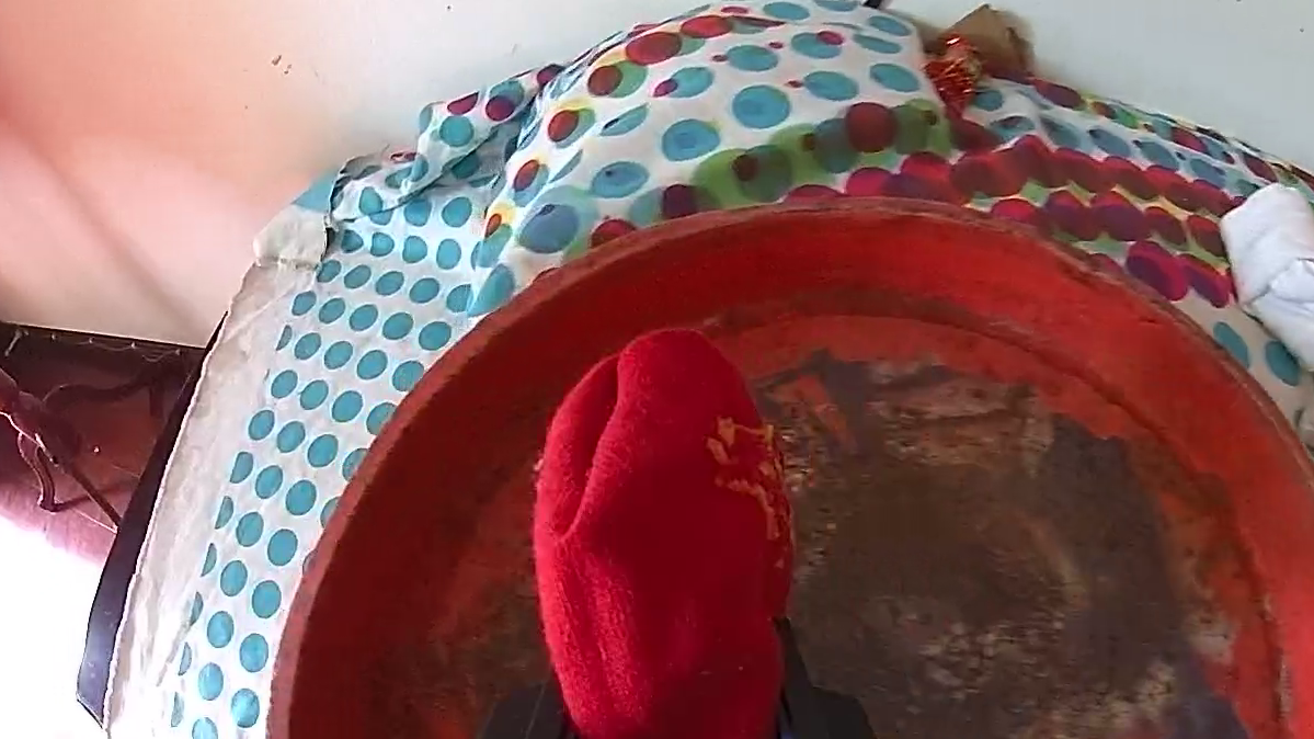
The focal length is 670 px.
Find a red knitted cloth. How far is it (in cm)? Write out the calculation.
Pixel: (659, 496)
Opposite edges: (547, 643), (776, 636)
Span in the image = sqrt((776 - 547)**2 + (643 - 636)**2) = 229 px
Actual span ~ 3.2 cm
Depth = focal length * actual span / span in the image = 670 * 3.2 / 229 = 9.4 cm
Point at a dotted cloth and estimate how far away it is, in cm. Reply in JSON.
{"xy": [743, 100], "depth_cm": 25.2}
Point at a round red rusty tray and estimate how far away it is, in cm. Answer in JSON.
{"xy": [1072, 556], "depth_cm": 17.7}
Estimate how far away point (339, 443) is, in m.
0.389
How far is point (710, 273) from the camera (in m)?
0.209
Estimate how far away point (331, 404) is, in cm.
40.4
